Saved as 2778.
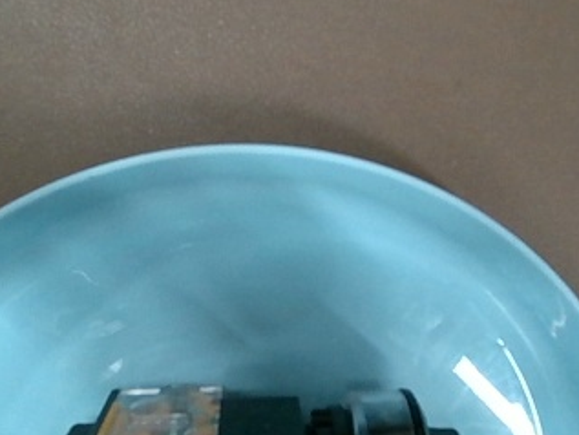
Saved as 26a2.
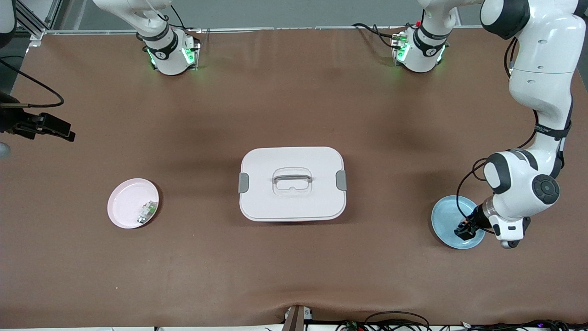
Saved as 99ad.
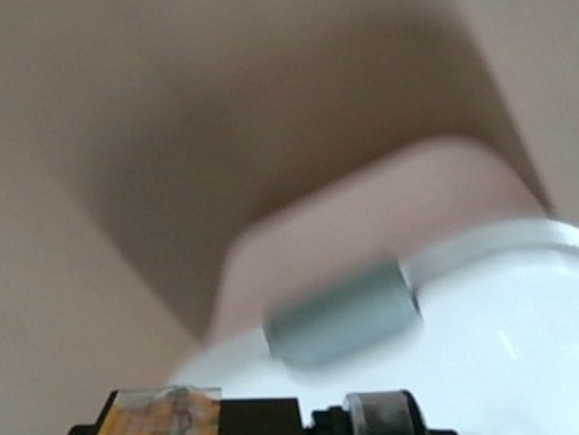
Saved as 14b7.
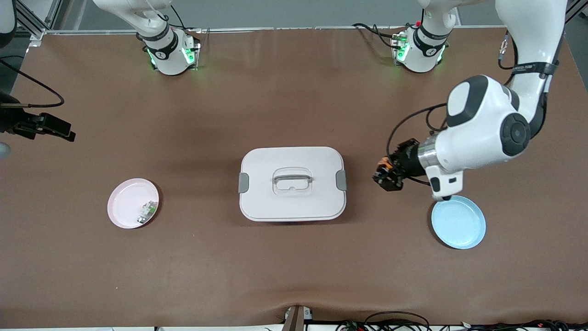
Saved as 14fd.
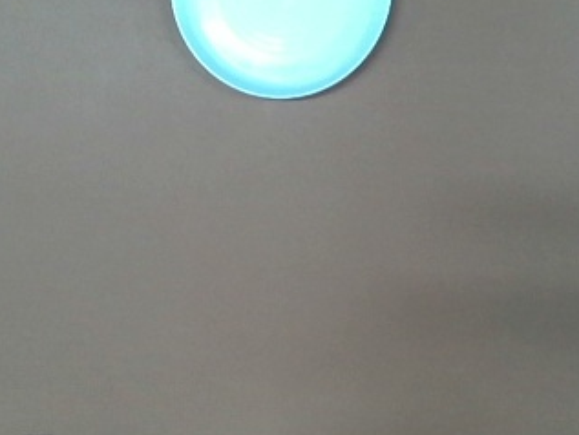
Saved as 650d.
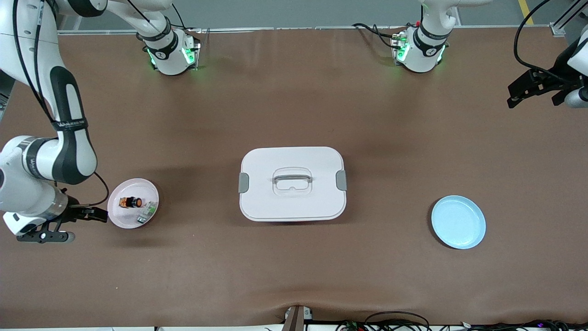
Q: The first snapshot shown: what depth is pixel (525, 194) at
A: 168 millimetres.
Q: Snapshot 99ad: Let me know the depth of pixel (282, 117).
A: 420 millimetres.
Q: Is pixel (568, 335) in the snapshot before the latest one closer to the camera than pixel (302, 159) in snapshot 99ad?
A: No.
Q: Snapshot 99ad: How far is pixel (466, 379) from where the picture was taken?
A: 321 millimetres.
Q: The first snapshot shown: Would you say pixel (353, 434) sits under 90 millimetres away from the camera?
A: No.
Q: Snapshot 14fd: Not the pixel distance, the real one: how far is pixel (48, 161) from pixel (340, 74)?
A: 275 millimetres.
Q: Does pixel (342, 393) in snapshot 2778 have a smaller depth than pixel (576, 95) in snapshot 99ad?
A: Yes.
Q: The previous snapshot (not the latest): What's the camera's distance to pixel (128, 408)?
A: 676 millimetres.
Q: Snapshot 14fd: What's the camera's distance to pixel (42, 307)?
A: 668 millimetres.
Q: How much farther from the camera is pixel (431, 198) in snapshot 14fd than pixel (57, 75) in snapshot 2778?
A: 467 millimetres.
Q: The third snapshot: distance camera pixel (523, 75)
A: 410 millimetres.
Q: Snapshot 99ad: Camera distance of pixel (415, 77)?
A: 409 millimetres.
